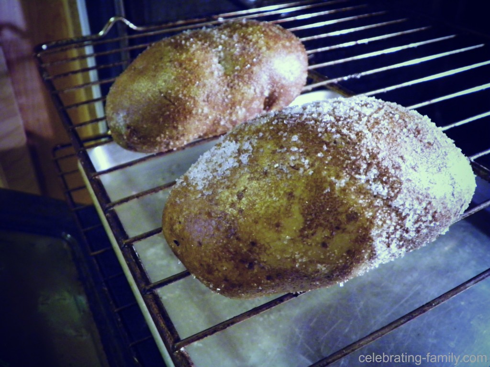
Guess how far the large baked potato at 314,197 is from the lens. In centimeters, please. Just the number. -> 26.3
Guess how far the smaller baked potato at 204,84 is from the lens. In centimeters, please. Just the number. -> 35.4
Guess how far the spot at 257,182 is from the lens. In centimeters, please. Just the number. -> 26.8
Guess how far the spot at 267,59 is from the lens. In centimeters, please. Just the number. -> 37.2
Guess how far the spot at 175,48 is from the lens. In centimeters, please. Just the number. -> 36.0
